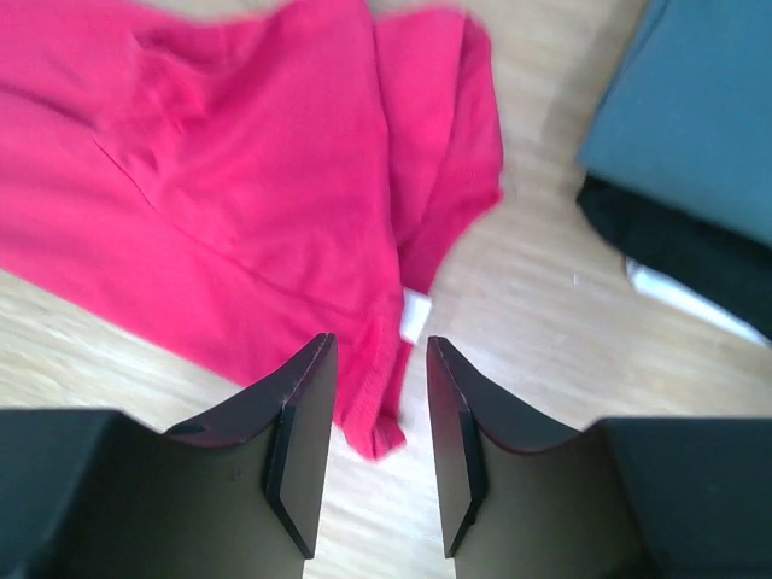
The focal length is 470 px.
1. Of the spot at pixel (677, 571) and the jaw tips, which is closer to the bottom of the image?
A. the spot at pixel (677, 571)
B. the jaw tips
A. the spot at pixel (677, 571)
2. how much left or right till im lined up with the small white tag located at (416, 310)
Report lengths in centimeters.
right: 1.8 centimeters
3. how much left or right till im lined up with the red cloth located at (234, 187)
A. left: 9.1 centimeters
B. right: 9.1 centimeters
A. left: 9.1 centimeters
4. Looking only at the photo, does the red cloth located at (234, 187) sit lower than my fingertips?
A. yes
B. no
B. no
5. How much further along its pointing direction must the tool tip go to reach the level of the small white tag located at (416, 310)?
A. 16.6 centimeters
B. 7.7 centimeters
B. 7.7 centimeters
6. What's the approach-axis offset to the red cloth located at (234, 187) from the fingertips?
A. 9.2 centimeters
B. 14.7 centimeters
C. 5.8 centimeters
B. 14.7 centimeters
